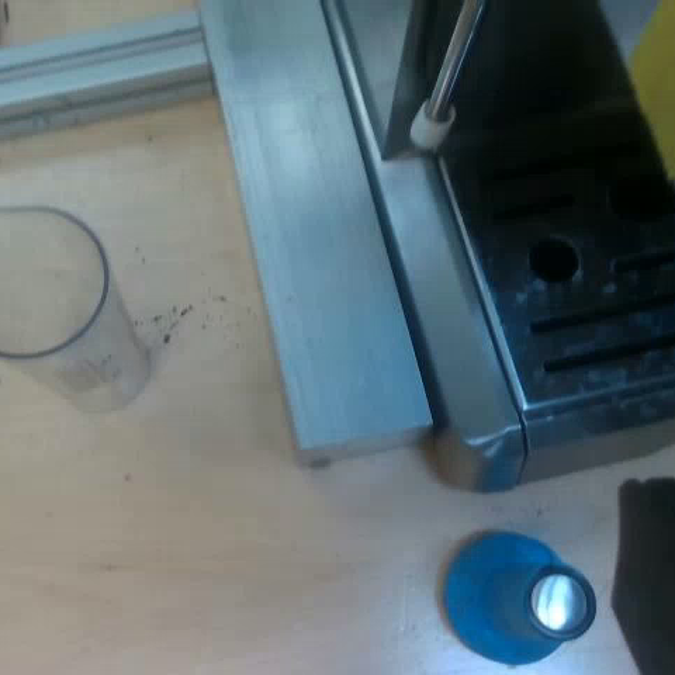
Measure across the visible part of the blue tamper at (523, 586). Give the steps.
Actual size ≈ 4.9 cm
Opposite edges: (471, 650), (553, 551)
Size in pixels = √((553 − 471)² + (650 − 551)²) = 129 px
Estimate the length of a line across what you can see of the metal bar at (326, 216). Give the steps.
Actual size ≈ 4.9 cm
Opposite edges: (251, 235), (374, 205)
Size in pixels = √((374 − 251)² + (235 − 205)²) = 127 px
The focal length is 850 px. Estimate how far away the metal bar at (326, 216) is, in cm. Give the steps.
Depth = focal length × actual size / size in pixels = 850 × 4.9 / 127 = 32.8 cm
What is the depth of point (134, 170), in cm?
39.7
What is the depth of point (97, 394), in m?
0.329
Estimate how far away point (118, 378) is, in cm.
32.6
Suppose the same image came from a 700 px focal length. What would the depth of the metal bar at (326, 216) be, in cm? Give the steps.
Depth = focal length × actual size / size in pixels = 700 × 4.9 / 127 = 27.0 cm
